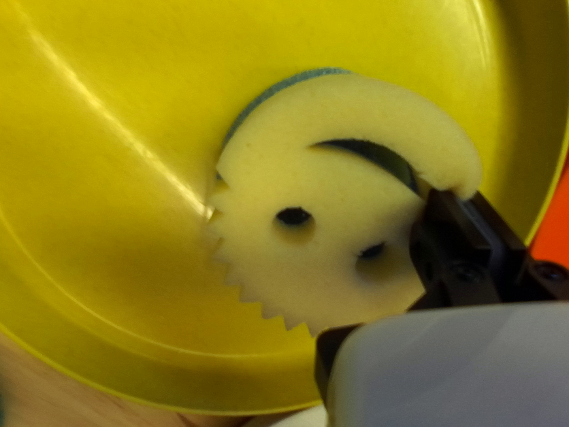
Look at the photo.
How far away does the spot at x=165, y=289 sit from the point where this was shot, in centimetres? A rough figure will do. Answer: 20 centimetres
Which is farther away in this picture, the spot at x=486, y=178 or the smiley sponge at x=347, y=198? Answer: the spot at x=486, y=178
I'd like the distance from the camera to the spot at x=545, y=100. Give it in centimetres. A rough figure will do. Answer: 17 centimetres
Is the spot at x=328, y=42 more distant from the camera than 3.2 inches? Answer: yes
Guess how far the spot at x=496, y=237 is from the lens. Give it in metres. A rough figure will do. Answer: 0.12 metres
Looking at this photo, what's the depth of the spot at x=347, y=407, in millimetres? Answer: 66 millimetres
